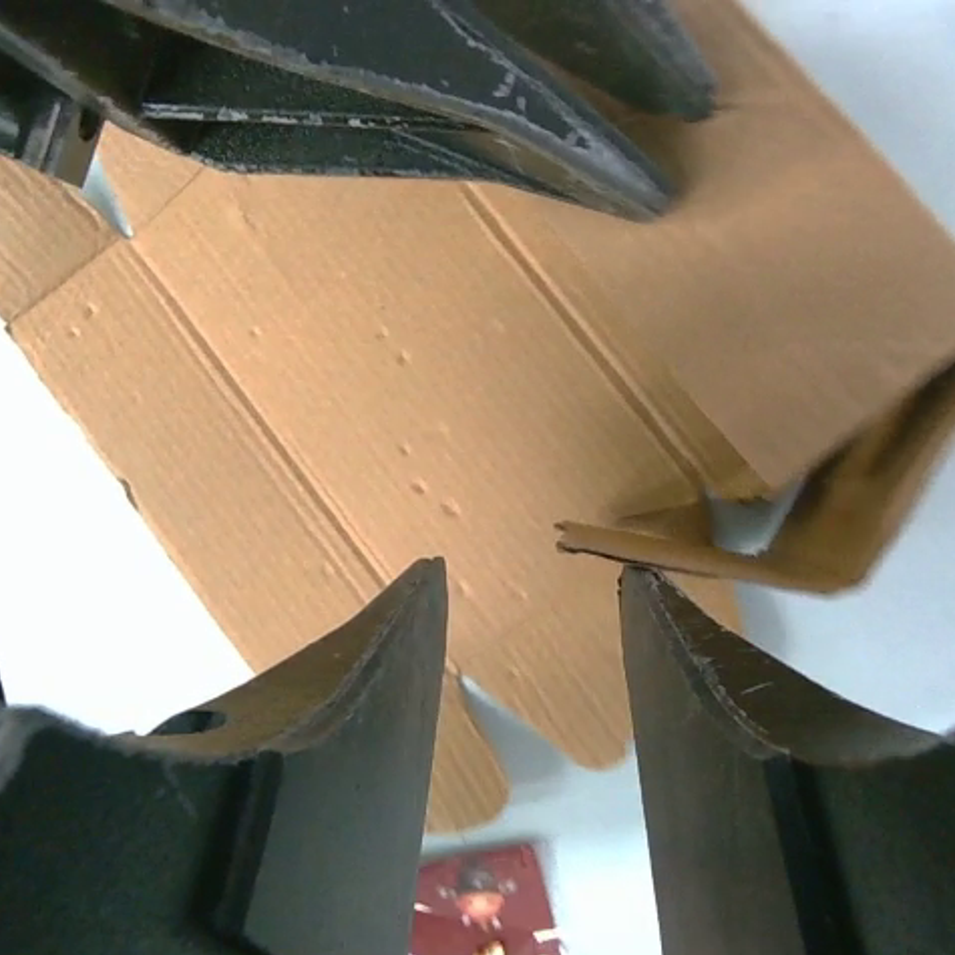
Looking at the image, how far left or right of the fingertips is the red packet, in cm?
Left by 1.6 centimetres
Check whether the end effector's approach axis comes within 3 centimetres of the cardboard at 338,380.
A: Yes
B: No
B
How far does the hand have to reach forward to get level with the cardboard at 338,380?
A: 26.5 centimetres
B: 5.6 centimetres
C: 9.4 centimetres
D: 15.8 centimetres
C
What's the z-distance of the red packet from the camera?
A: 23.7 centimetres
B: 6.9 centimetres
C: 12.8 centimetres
A
